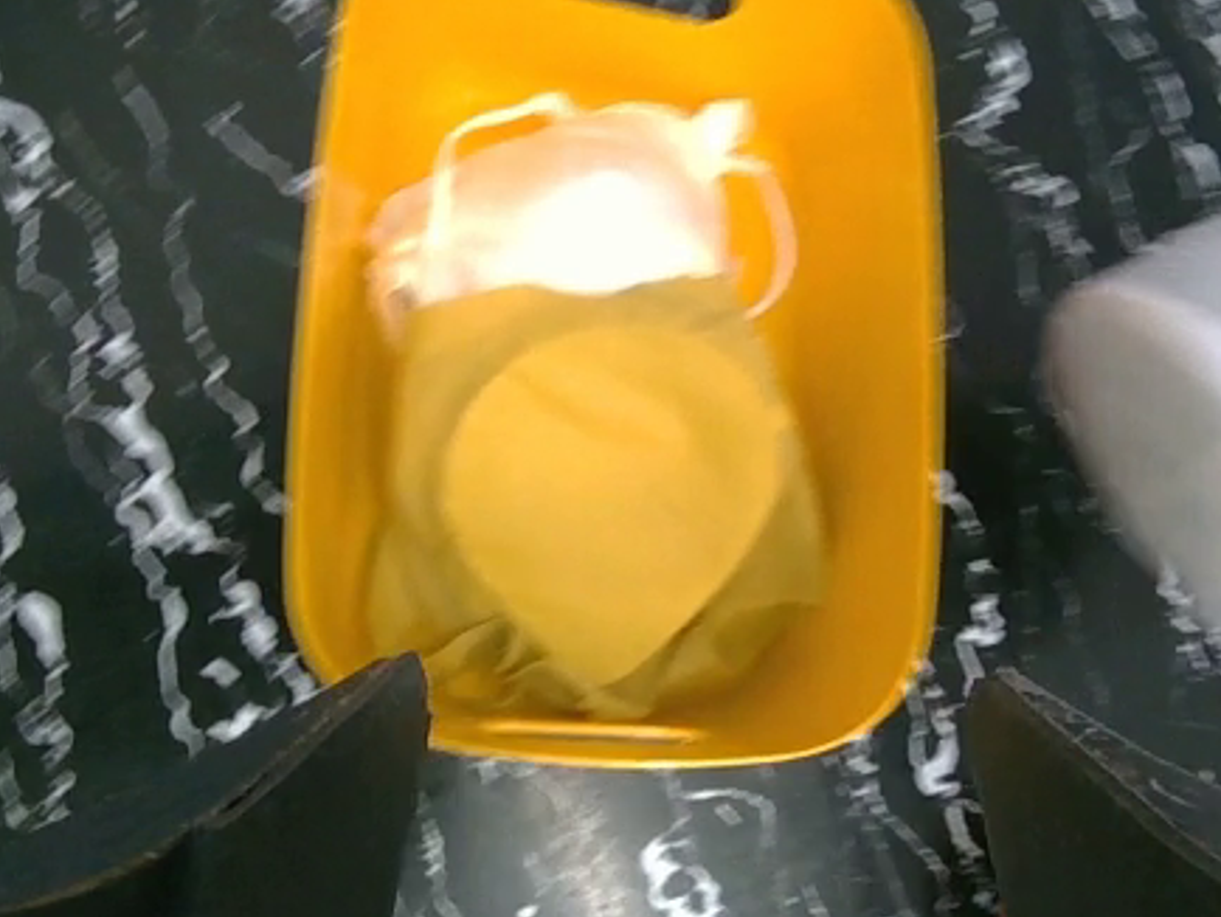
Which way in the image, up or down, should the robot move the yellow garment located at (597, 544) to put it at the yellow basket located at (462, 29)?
up
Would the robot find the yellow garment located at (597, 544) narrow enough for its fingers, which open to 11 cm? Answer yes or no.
no
